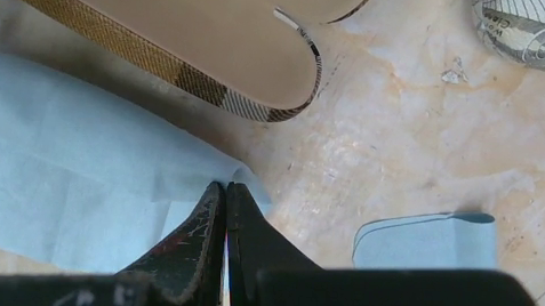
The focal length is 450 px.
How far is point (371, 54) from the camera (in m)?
0.195
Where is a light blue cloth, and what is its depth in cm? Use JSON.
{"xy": [461, 240], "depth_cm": 20.6}
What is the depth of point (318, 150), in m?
0.201
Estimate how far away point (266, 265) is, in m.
0.080
